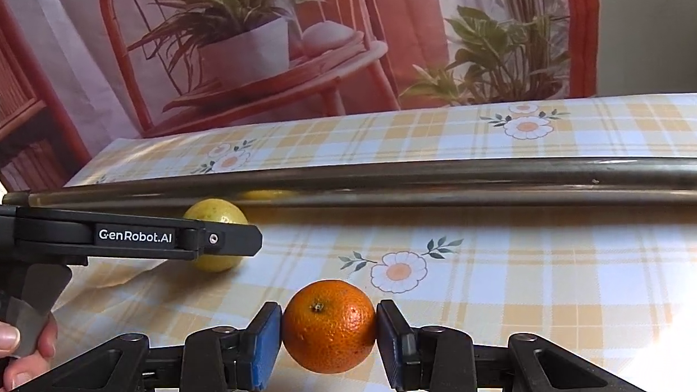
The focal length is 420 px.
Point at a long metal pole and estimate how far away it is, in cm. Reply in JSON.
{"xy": [568, 180], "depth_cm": 20.5}
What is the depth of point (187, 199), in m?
0.329
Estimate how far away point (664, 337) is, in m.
0.137
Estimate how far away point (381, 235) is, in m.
0.252
